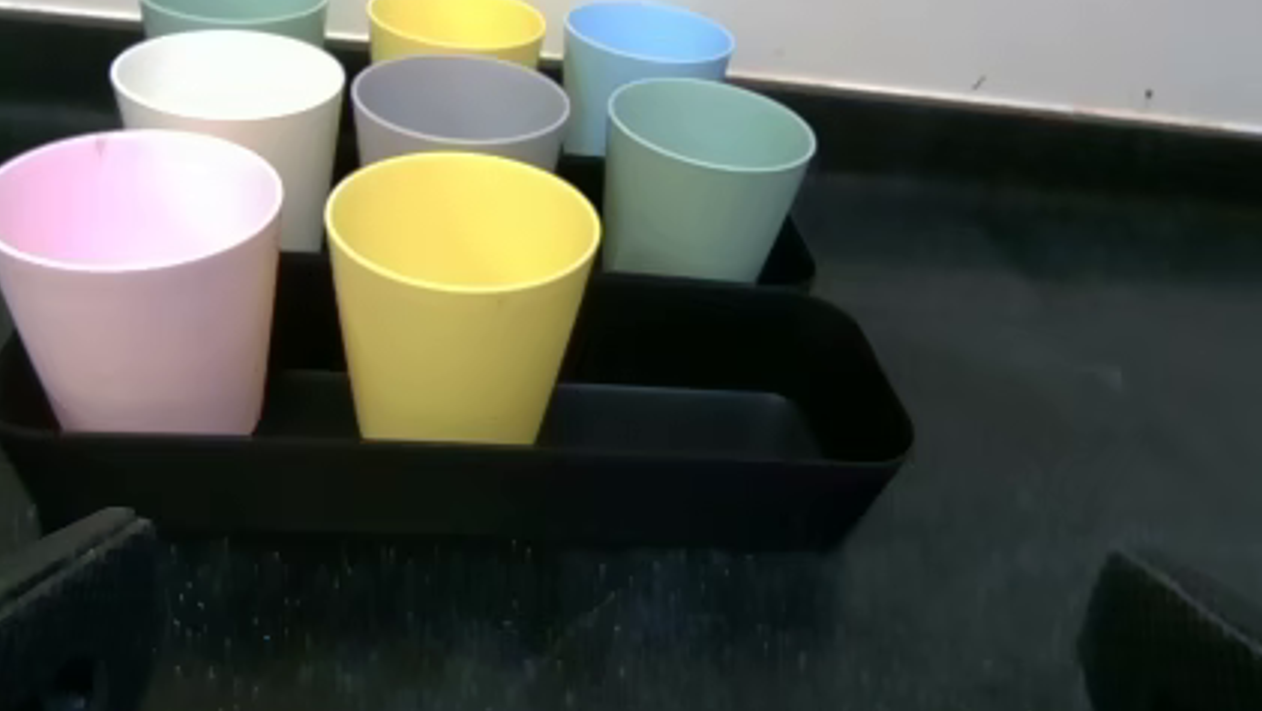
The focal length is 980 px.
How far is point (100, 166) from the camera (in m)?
0.282
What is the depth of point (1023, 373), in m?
0.404
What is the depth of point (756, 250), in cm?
36.5
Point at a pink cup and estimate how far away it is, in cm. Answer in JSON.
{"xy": [133, 274], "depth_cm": 23.7}
